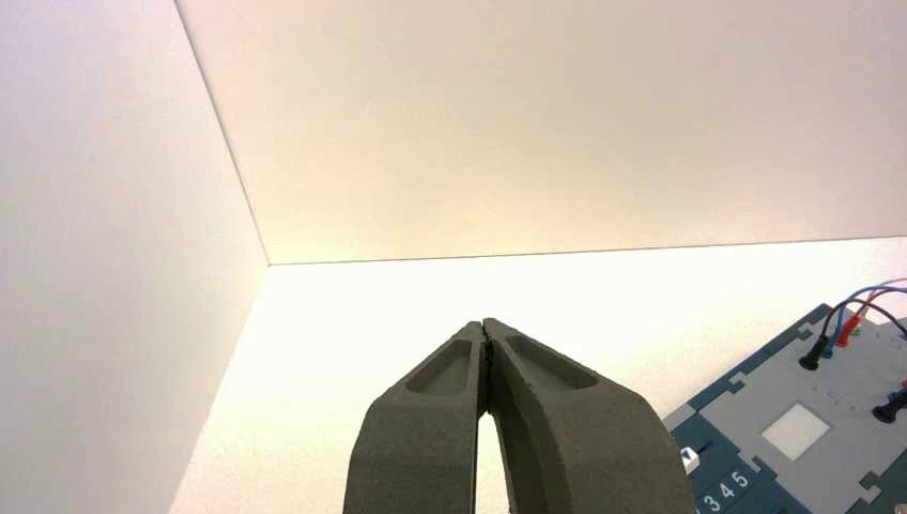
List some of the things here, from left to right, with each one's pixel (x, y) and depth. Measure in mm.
1. black probe plug: [810, 361], 385 mm
2. black probe plug: [887, 413], 347 mm

